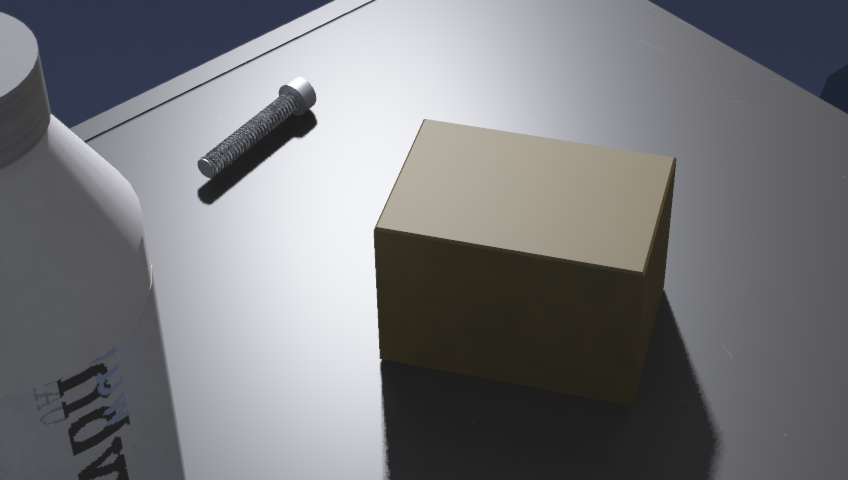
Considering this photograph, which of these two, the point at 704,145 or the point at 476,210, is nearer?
the point at 476,210

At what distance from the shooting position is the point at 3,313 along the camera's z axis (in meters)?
0.286

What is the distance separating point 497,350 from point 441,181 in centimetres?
3.9

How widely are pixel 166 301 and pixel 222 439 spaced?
4.7cm

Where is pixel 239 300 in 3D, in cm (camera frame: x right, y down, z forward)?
(-4.4, 1.4, 41.8)

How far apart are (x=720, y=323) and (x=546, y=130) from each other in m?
0.082

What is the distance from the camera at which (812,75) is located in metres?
3.050

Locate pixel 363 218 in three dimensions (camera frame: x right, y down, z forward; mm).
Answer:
(-15, -5, 439)

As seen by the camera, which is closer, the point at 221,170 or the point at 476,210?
the point at 476,210

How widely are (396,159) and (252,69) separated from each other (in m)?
0.057

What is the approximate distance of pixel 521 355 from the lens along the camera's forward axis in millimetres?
388

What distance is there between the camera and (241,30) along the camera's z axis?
3185 mm

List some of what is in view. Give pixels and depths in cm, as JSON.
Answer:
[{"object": "bolt", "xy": [259, 125], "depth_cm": 45.8}]

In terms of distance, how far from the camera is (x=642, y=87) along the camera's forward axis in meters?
0.478

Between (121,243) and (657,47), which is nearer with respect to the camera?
(121,243)

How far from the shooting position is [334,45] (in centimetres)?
49.6

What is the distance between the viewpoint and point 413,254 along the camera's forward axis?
0.377 metres

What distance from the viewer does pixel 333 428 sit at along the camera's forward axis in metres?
0.387
